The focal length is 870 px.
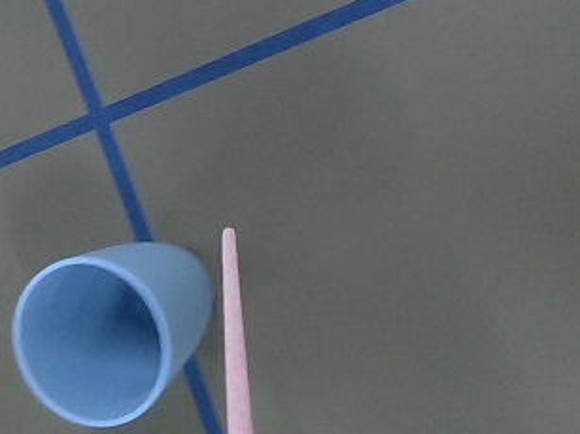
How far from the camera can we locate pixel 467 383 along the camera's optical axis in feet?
1.545

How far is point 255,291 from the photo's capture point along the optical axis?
0.489 metres

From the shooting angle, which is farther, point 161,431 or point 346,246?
point 161,431

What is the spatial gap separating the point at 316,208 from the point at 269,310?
0.208 feet

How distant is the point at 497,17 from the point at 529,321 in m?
0.152

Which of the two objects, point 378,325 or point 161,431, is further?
point 161,431

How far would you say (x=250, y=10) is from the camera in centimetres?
46.6

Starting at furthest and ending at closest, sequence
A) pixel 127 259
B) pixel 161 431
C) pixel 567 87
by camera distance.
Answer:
pixel 161 431 → pixel 567 87 → pixel 127 259

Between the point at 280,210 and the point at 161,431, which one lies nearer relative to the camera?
the point at 280,210

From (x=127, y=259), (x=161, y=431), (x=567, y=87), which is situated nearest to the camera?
(x=127, y=259)

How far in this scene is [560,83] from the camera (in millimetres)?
438

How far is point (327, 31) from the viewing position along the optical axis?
460mm

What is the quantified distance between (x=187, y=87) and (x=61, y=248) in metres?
0.125

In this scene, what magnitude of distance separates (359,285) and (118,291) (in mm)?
136

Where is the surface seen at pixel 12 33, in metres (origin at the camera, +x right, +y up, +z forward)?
(-0.164, 0.109, 0.498)

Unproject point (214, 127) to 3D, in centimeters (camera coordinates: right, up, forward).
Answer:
(-4.2, 5.0, 48.0)

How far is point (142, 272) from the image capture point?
0.396 metres

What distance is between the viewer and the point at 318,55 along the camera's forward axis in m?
0.461

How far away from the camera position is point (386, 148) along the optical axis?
1.513ft

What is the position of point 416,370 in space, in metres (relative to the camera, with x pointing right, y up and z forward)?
(0.065, -0.080, 0.476)

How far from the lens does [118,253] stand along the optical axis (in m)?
0.413

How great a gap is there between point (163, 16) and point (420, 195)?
0.558 ft
